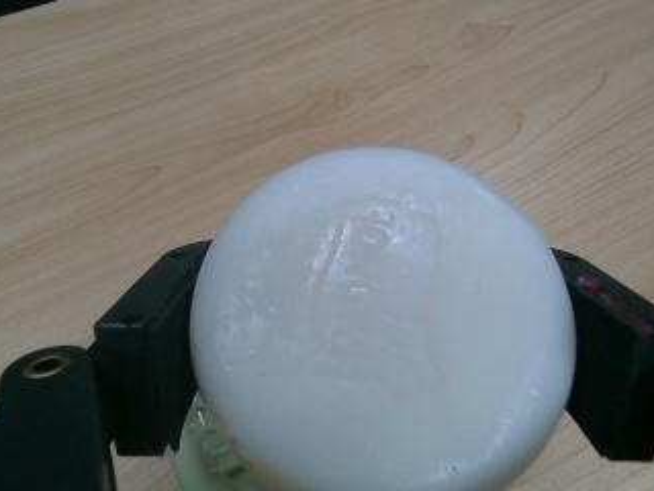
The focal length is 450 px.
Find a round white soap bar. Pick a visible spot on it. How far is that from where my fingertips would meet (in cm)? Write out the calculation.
Where the fingertips would meet: pixel (361, 275), depth ≈ 11.4 cm
Round white soap bar: pixel (385, 336), depth ≈ 6.9 cm
Forward = object depth − fingertip depth = 6.9 − 11.4 = -4.5 cm
Right of the fingertips ≈ 0.0 cm
Down from the fingertips ≈ 0.7 cm
Total distance = √(forward² + right² + down²) = √((-4.5)² + 0.0² + 0.7²) = 4.6 cm
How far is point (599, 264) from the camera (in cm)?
19.6
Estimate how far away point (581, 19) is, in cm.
28.2
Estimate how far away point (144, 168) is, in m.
0.23
